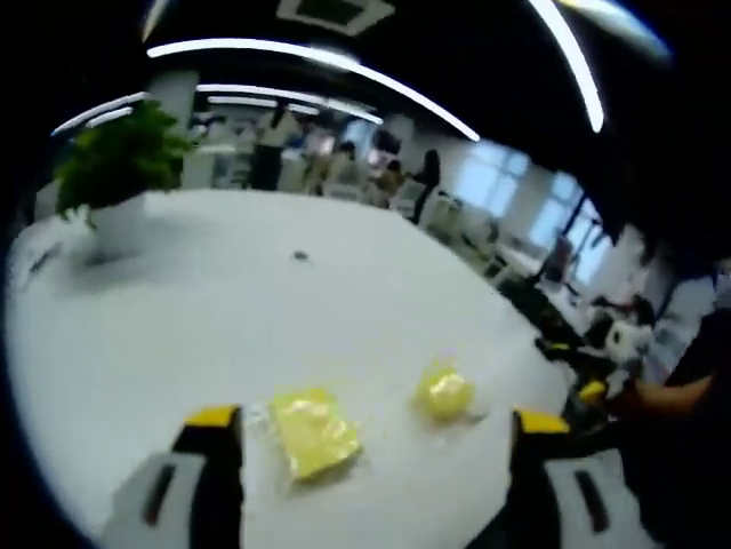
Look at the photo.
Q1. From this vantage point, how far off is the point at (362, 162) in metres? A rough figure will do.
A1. Roughly 2.4 m from the viewpoint.

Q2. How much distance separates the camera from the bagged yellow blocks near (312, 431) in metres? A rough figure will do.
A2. Estimated at 0.2 m.

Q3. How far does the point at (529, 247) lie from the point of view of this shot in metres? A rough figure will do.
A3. Estimated at 3.7 m.

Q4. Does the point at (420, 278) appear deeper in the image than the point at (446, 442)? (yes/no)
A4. Yes.

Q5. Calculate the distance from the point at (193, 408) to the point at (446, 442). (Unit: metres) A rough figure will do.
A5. I get 0.3 m.

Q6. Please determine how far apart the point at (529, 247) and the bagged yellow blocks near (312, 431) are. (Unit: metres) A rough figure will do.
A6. About 4.6 m, straight-line.

